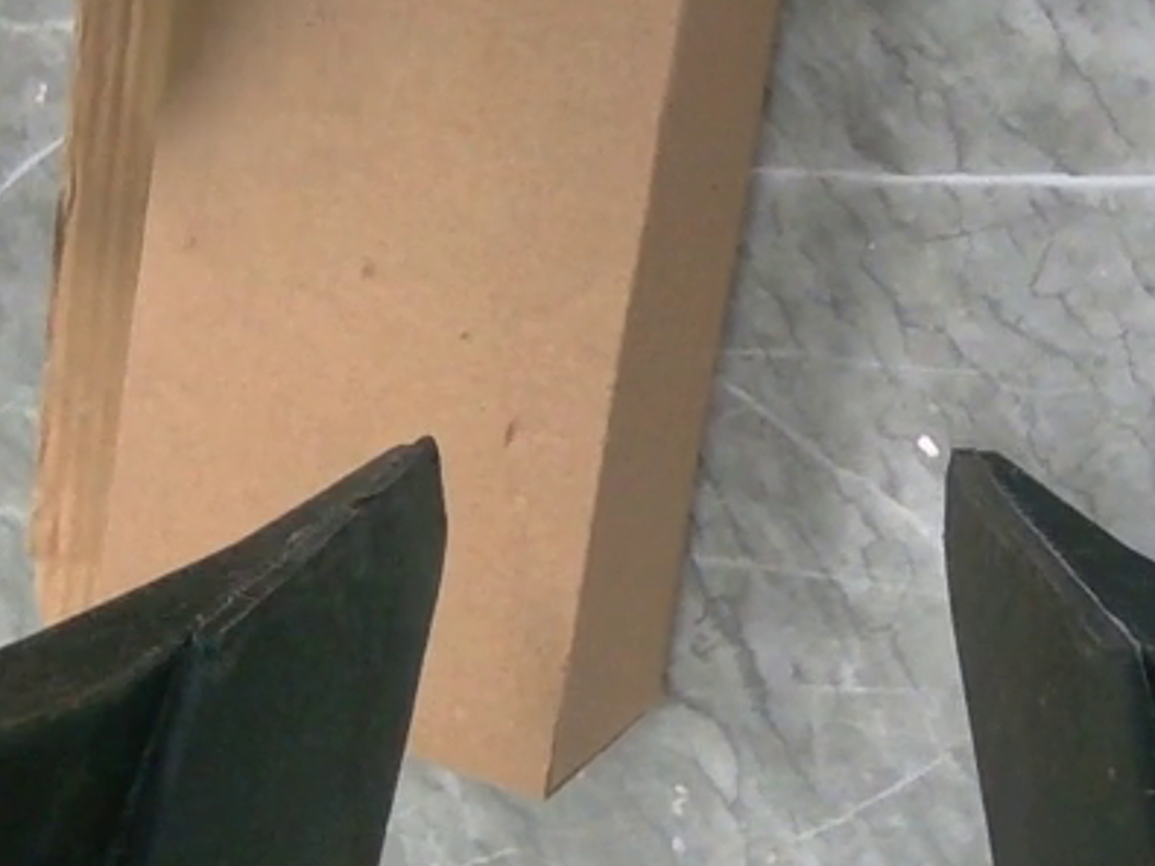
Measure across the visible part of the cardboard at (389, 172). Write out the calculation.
Real span ~ 13.3 cm
Opposite edges: (74, 117), (737, 233)
Span in the image = sqrt((737 - 74)**2 + (233 - 117)**2) = 673 px
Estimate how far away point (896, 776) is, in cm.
24.0
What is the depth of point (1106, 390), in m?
0.224
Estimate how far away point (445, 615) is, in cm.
20.4
